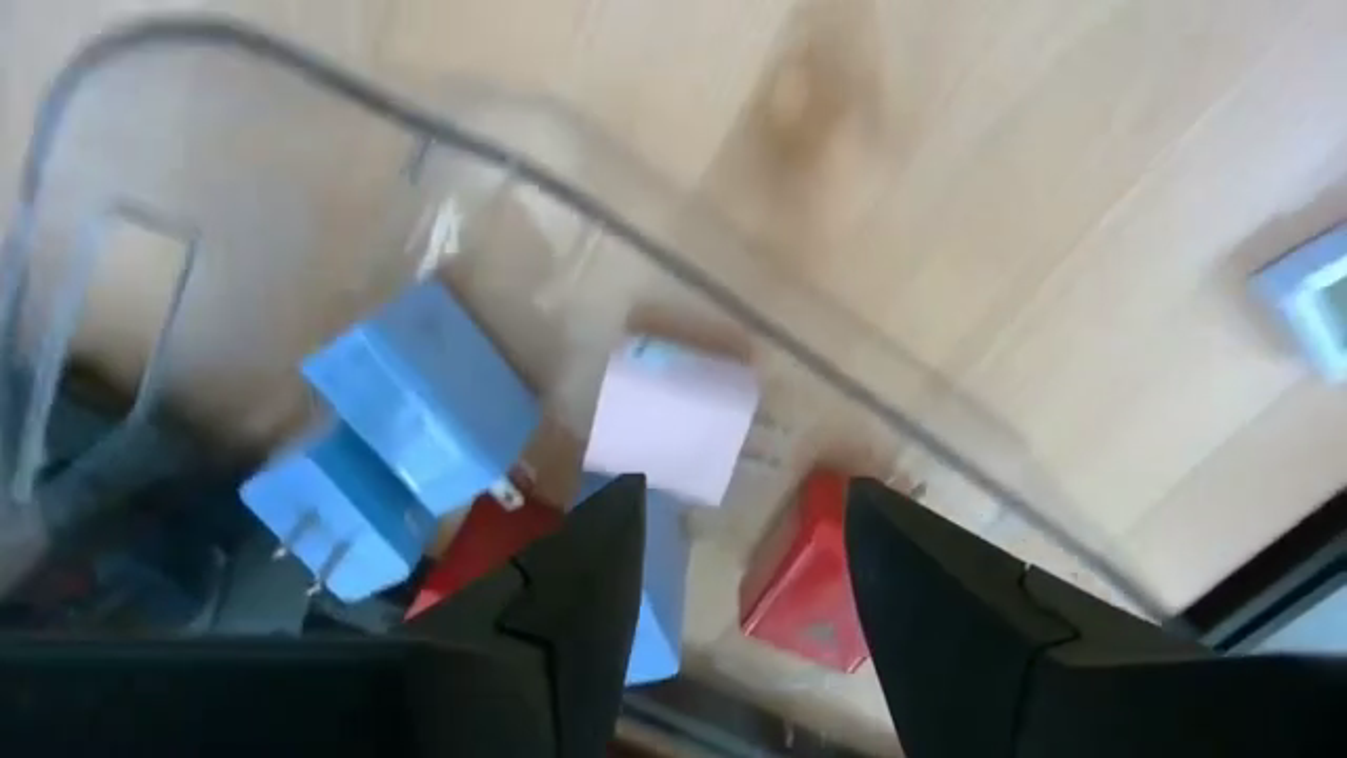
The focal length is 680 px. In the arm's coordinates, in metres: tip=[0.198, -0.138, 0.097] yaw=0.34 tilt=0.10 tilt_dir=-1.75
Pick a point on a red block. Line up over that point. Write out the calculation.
Red block: pixel (796, 603)
Where the gripper would land: (731, 300)
Error right in the image ≈ 0.023 m
Error up in the image ≈ -0.094 m
Image right, in the arm's axes = (cos(yaw), sin(yaw)) = (cos(0.34), sin(0.34)) = (0.943, 0.333)
Image up, in the arm's axes = (-sin(yaw), cos(yaw)) = (-0.333, 0.943)
Move = error right × image right + error up × image up = 0.023 × (0.943, 0.333) + (-0.094) × (-0.333, 0.943) = (0.053, -0.081) m
New position = tip + move = (0.198, -0.138) + (0.053, -0.081) = (0.251, -0.219) m
Distance to move = √(0.053² + (-0.081)²) = 0.097 m
Lined up before moving (within 0.02 m)? 0.097 ≥ 0.02, so no
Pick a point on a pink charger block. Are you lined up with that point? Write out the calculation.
Pink charger block: pixel (680, 392)
Where the gripper would land: (731, 300)
Error right in the image ≈ -0.014 m
Error up in the image ≈ -0.018 m
Image right, in the arm's axes = (cos(yaw), sin(yaw)) = (cos(0.34), sin(0.34)) = (0.943, 0.333)
Image up, in the arm's axes = (-sin(yaw), cos(yaw)) = (-0.333, 0.943)
Move = error right × image right + error up × image up = -0.014 × (0.943, 0.333) + (-0.018) × (-0.333, 0.943) = (-0.007, -0.022) m
New position = tip + move = (0.198, -0.138) + (-0.007, -0.022) = (0.191, -0.160) m
Distance to move = √((-0.007)² + (-0.022)²) = 0.023 m
Lined up (within 0.02 m)? 0.023 ≥ 0.02, so no
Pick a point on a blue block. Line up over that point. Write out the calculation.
Blue block: pixel (413, 377)
Where the gripper would land: (731, 300)
Error right in the image ≈ -0.082 m
Error up in the image ≈ -0.008 m
Image right, in the arm's axes = (cos(yaw), sin(yaw)) = (cos(0.34), sin(0.34)) = (0.943, 0.333)
Image up, in the arm's axes = (-sin(yaw), cos(yaw)) = (-0.333, 0.943)
Move = error right × image right + error up × image up = -0.082 × (0.943, 0.333) + (-0.008) × (-0.333, 0.943) = (-0.075, -0.035) m
New position = tip + move = (0.198, -0.138) + (-0.075, -0.035) = (0.123, -0.173) m
Distance to move = √((-0.075)² + (-0.035)²) = 0.083 m
Lined up before moving (within 0.02 m)? 0.083 ≥ 0.02, so no
